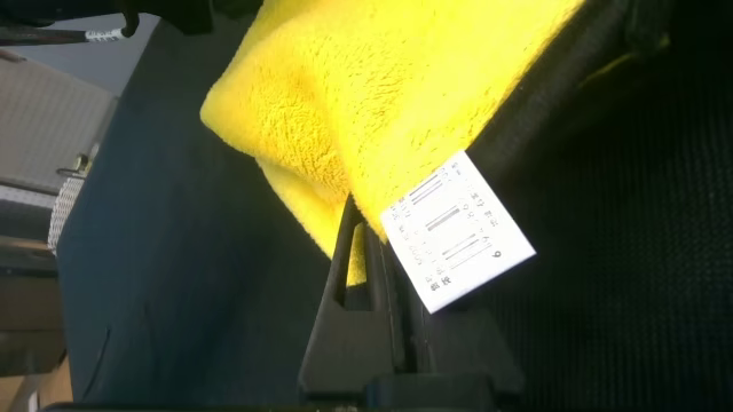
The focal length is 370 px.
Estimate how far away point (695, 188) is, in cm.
9.4
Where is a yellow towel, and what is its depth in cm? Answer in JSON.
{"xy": [364, 85], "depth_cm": 12.4}
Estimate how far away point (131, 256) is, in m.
0.283
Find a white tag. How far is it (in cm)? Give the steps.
Location: (459, 242)
Edge pixels: (399, 259), (499, 201)
Apparent span = sqrt((499 - 399)^2 + (259 - 201)^2) = 116 px
Physical span ≈ 2.5 cm
Depth = focal length * physical span / apparent span = 370 * 2.5 / 116 = 8.0 cm
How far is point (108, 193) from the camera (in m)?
0.342
